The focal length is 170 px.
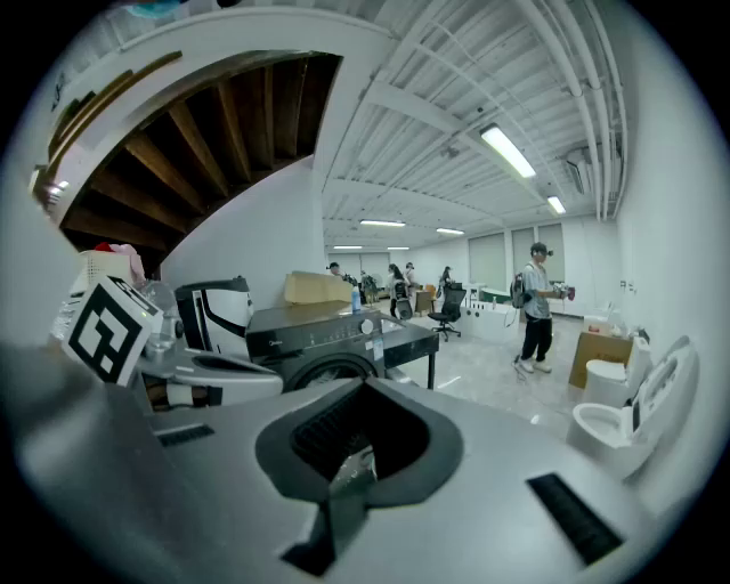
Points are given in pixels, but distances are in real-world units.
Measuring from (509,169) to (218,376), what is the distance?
305.2 cm

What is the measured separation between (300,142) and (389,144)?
3.306ft

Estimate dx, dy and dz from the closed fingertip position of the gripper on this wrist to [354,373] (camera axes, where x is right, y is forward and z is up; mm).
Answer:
(-59, 669, -334)

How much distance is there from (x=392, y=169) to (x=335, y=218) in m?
2.120

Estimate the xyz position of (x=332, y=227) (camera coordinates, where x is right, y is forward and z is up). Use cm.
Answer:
(-93.7, 431.2, 172.0)

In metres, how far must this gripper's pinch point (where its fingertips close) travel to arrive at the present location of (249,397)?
0.111

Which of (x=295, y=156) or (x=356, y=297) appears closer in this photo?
(x=356, y=297)

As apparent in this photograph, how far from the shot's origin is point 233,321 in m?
1.090

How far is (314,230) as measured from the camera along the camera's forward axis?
1.753 meters

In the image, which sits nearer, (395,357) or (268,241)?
(395,357)

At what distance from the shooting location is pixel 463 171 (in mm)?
2124

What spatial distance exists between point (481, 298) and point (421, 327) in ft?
14.647

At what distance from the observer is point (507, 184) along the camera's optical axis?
7.354ft

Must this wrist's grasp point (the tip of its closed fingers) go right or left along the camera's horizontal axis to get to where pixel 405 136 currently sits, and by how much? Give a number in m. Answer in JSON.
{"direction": "right", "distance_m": 0.425}

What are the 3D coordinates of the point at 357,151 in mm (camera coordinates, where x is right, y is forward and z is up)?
(-128, 1756, 1741)

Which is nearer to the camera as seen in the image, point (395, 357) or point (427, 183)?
point (395, 357)

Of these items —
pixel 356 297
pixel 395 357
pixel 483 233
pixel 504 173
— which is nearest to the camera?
pixel 356 297

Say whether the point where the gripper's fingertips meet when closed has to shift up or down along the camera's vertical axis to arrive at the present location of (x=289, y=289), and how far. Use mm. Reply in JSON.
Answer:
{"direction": "up", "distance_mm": 79}

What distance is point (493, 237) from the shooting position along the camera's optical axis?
178.58 inches

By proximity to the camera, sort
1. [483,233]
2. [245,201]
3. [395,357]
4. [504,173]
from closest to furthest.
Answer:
[395,357], [245,201], [504,173], [483,233]

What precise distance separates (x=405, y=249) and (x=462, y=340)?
349.6cm

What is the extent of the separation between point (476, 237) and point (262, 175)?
5931 mm

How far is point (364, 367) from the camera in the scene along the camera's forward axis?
777 mm

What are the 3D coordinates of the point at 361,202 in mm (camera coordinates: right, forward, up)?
(-143, 3247, 1835)

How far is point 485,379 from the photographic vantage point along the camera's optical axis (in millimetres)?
1736

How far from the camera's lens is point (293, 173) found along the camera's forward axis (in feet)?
5.116

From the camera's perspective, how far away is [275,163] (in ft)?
4.614
